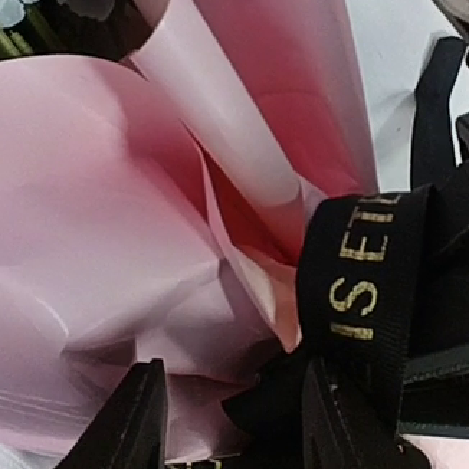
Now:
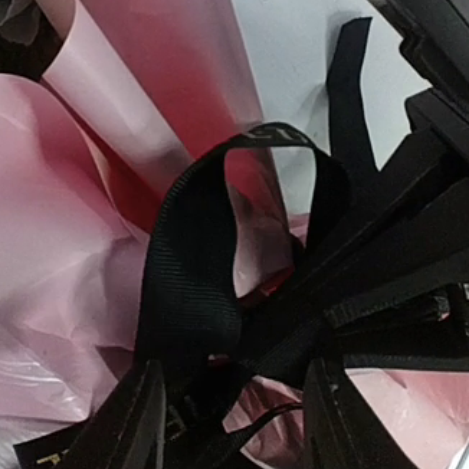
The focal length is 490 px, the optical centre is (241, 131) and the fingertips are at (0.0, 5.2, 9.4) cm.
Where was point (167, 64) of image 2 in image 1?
[266, 52]
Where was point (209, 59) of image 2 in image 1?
[314, 52]
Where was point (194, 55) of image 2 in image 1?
[297, 45]
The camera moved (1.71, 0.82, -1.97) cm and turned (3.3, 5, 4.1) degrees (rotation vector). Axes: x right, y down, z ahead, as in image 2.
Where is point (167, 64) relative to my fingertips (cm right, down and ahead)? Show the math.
Same point in image 1: (266, 52)
Lens distortion: small
With the camera's turn undone = (266, 52) rotated by (-3.3, -5, -4.1) degrees = (219, 81)
Shift in x = 219 − 167 = 52 px
Pixels from centre = 219 − 241 = -22 px
Depth = (focal length × move right − pixels from centre × move ahead) ÷ shift = (490 × 1.71 − (-22) × (-1.97)) ÷ 52 = (837.9 − 43.34) ÷ 52 = 794.56 ÷ 52 = 15.3 cm
Right of the camera = (x − centre x) × depth ÷ focal length = (167 − 241) × 15.3 ÷ 490 = -2.3 cm
Down from the camera = (y − centre y) × depth ÷ focal length = (64 − 131) × 15.3 ÷ 490 = -2.1 cm
Offset = (right, down, depth) − fingertips = (-2.3, -2.1, 15.3) − (0.0, 5.2, 9.4) = (-2.3, -7.3, 5.9) cm
Between the fingers? no
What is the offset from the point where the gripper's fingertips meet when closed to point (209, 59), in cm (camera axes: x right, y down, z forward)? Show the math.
Same point in image 1: (314, 52)
Lens distortion: small
With the camera's turn undone = (314, 52) rotated by (-3.3, -5, -4.1) degrees = (266, 78)
Shift in x = 266 − 209 = 57 px
Pixels from centre = 266 − 241 = 25 px
Depth = (focal length × move right − pixels from centre × move ahead) ÷ shift = (490 × 1.71 − 25 × (-1.97)) ÷ 57 = (837.9 − (-49.25)) ÷ 57 = 887.15 ÷ 57 = 15.6 cm
Right of the camera = (x − centre x) × depth ÷ focal length = (209 − 241) × 15.6 ÷ 490 = -1.0 cm
Down from the camera = (y − centre y) × depth ÷ focal length = (59 − 131) × 15.6 ÷ 490 = -2.3 cm
Offset = (right, down, depth) − fingertips = (-1.0, -2.3, 15.6) − (0.0, 5.2, 9.4) = (-1.0, -7.5, 6.2) cm
Between the fingers? no
